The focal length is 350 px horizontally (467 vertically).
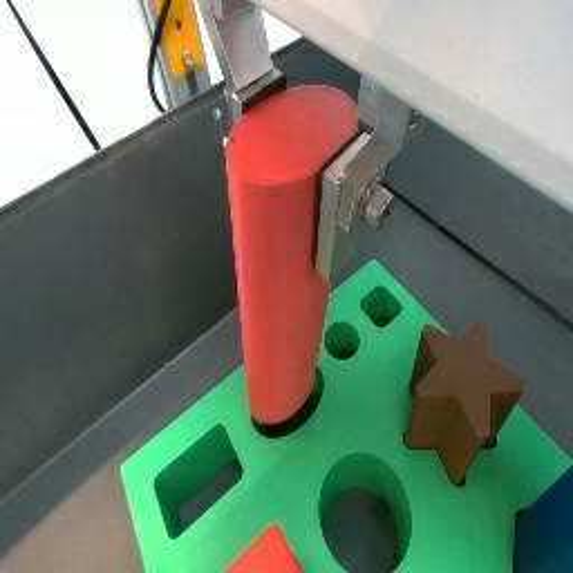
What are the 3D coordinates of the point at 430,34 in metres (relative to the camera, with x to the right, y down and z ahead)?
(0.030, -0.038, 0.069)

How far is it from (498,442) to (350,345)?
111 millimetres

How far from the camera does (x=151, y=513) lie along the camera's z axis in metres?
0.215

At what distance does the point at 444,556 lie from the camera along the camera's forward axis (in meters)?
0.186

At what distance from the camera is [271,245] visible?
12.1 centimetres

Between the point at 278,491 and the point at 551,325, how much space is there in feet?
0.868

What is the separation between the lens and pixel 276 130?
117mm

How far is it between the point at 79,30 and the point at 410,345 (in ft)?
1.061

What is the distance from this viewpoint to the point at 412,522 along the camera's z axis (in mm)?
196

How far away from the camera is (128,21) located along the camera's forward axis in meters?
0.301

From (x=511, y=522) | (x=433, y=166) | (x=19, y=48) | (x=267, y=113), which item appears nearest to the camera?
(x=267, y=113)

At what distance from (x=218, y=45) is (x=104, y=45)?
24.3 cm

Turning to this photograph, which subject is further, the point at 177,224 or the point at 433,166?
the point at 433,166

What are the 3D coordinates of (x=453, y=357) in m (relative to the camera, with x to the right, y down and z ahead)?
(0.094, 0.029, 0.189)

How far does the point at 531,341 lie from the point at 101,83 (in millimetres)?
413

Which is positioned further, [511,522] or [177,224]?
[177,224]

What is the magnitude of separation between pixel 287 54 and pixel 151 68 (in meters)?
0.122

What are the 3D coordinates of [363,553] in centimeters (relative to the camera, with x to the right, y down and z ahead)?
(5.6, 13.4, 23.2)

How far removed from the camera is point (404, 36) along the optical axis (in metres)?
0.074

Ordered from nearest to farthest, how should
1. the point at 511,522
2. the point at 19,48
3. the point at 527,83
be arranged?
the point at 527,83, the point at 511,522, the point at 19,48

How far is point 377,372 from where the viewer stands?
246mm

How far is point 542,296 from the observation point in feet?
1.013
